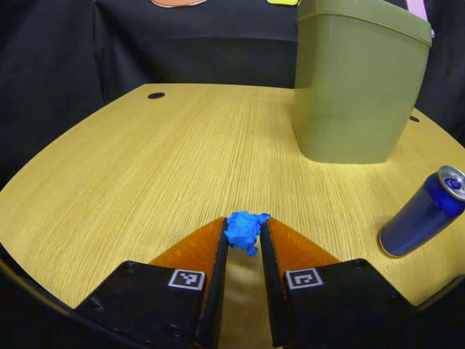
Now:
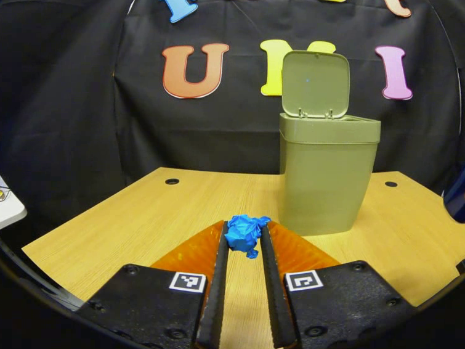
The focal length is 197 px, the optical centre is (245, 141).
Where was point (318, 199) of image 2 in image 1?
[359, 105]
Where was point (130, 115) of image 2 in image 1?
[111, 35]
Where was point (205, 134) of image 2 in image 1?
[198, 45]
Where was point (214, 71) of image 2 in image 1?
out of view
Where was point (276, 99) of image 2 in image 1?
[285, 8]
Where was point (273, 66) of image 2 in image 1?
out of view
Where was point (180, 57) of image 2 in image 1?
out of view
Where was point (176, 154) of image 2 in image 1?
[162, 67]
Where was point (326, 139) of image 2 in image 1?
[373, 19]
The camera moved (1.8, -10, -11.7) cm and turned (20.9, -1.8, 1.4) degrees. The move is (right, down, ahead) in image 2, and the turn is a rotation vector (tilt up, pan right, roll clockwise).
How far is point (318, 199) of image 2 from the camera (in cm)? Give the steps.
In image 1: (359, 105)
Lens distortion: too large to triangulate
Estimated depth ≈ 34.2 cm
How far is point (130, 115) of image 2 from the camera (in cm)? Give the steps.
In image 1: (111, 35)
Lens distortion: too large to triangulate
Estimated depth ≈ 79.3 cm
